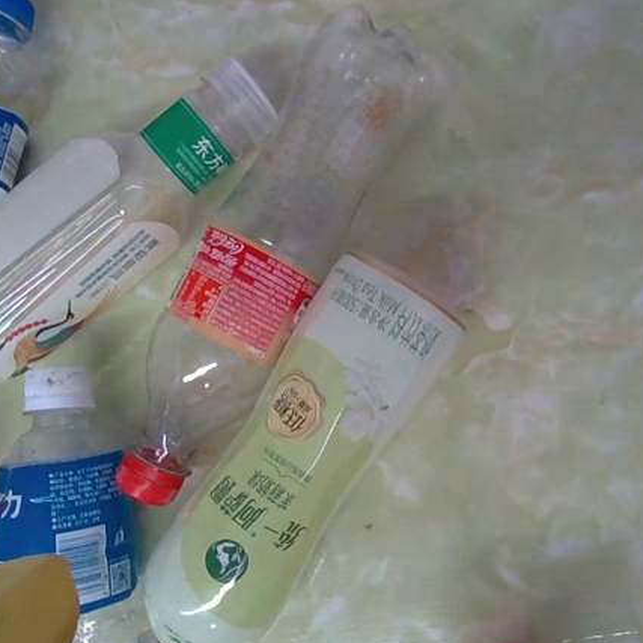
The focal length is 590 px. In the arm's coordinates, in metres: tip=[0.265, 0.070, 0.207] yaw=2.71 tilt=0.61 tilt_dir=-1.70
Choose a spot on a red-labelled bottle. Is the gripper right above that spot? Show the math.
Red-labelled bottle: at (246, 295)
Going straight down, the gripper lands at: (448, 481)
Gap right in the picture: about -0.077 m
Gap up in the picture: about 0.083 m
Picture right, in the arm's axes = (cos(yaw), sin(yaw)) = (cos(2.71), sin(2.71)) = (-0.908, 0.418)
Picture up, in the arm's axes = (-sin(yaw), cos(yaw)) = (-0.418, -0.908)
Move = gap right * picture right + gap up * picture up = -0.077 * (-0.908, 0.418) + 0.083 * (-0.418, -0.908) = (0.035, -0.108) m
New position = tip + move = (0.265, 0.070) + (0.035, -0.108) = (0.300, -0.038) m
Distance to move = sqrt(0.035^2 + (-0.108)^2) = 0.114 m
Lined up (within 0.02 m)? 0.114 >= 0.02, so no
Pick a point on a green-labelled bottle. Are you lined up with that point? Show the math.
Green-labelled bottle: at (306, 499)
Going straight down, the gripper lands at: (448, 481)
Gap right in the picture: about -0.054 m
Gap up in the picture: about -0.003 m
Picture right, in the arm's axes = (cos(yaw), sin(yaw)) = (cos(2.71), sin(2.71)) = (-0.908, 0.418)
Picture up, in the arm's axes = (-sin(yaw), cos(yaw)) = (-0.418, -0.908)
Move = gap right * picture right + gap up * picture up = -0.054 * (-0.908, 0.418) + (-0.003) * (-0.418, -0.908) = (0.050, -0.020) m
New position = tip + move = (0.265, 0.070) + (0.050, -0.020) = (0.315, 0.050) m
Distance to move = sqrt(0.050^2 + (-0.020)^2) = 0.054 m
Lined up (within 0.02 m)? 0.054 >= 0.02, so no
